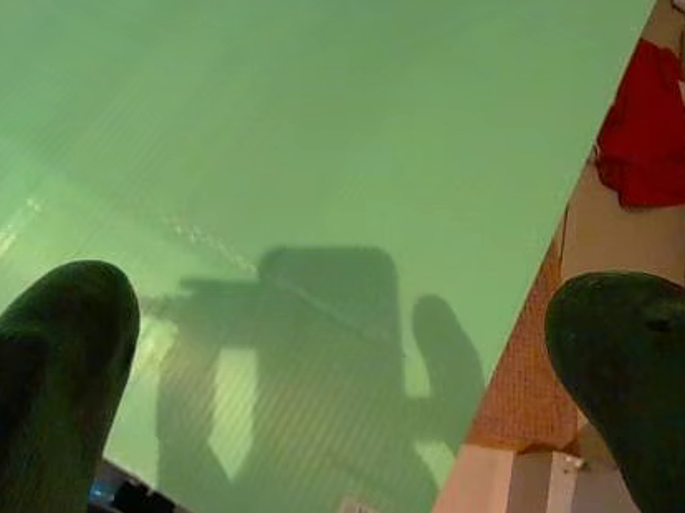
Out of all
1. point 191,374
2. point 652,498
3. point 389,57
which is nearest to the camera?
point 652,498

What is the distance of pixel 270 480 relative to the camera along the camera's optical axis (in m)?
0.197

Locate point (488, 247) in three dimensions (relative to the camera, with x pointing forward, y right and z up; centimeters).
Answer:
(23.9, 5.0, 0.3)

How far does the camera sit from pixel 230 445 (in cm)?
19.7

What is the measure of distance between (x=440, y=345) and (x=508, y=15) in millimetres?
139

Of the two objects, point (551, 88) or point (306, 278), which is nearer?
point (306, 278)

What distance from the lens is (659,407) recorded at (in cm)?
8.0

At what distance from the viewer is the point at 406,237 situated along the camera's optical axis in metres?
0.232

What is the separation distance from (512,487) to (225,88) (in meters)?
0.663

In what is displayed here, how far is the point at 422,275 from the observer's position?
0.229 meters

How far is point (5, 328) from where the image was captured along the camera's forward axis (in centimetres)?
7.3

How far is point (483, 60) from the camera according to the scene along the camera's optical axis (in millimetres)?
263

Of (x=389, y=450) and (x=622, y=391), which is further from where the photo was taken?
(x=389, y=450)

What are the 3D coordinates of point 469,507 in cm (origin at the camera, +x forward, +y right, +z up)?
(75.7, 13.7, -27.6)

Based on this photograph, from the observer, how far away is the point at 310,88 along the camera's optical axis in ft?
0.788

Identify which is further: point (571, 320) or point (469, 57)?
point (469, 57)

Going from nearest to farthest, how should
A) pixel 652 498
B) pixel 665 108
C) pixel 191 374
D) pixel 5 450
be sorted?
pixel 5 450, pixel 652 498, pixel 191 374, pixel 665 108

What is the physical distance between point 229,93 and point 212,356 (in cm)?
9.2

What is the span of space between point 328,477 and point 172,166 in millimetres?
110

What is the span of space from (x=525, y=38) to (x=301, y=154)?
4.27 inches

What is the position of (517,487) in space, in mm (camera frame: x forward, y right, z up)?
(760, 190, -254)

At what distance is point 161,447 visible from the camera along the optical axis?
0.191 meters
